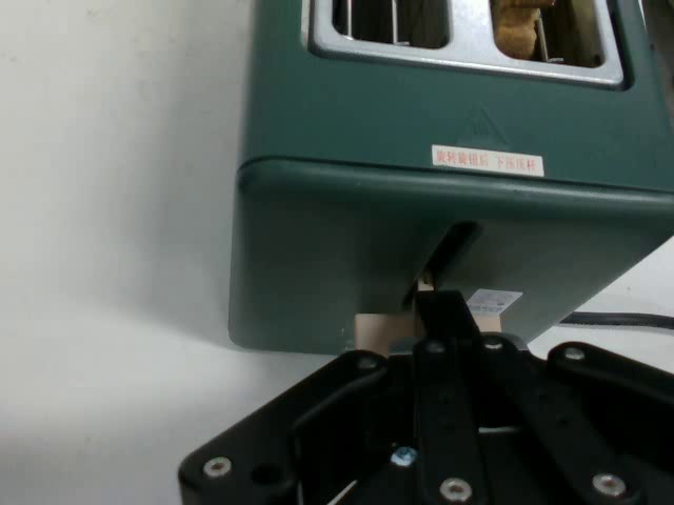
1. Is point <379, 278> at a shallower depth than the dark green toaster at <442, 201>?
no
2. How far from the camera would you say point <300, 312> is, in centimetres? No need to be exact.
Roughly 24 centimetres.
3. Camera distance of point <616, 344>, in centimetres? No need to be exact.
Estimated at 33 centimetres.
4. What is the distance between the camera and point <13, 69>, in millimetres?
Its depth is about 342 millimetres.
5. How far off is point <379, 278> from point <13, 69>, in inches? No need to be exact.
Just about 10 inches.
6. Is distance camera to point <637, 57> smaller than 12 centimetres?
no
